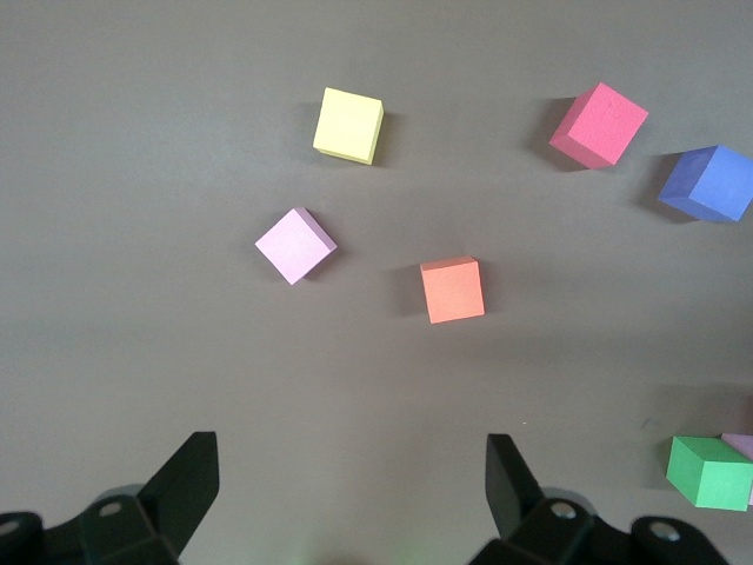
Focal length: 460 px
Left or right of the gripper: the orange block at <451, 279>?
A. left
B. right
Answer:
B
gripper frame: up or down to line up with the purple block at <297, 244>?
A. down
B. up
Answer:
B
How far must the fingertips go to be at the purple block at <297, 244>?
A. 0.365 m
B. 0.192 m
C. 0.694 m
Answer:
A
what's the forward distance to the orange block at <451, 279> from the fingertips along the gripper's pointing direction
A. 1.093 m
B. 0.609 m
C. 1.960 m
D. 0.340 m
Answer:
D
